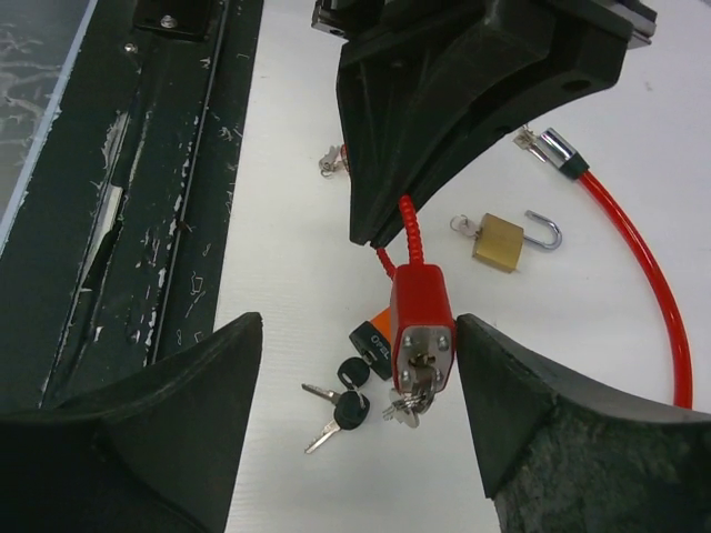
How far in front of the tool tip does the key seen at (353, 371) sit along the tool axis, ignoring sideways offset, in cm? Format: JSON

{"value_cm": 7.2}

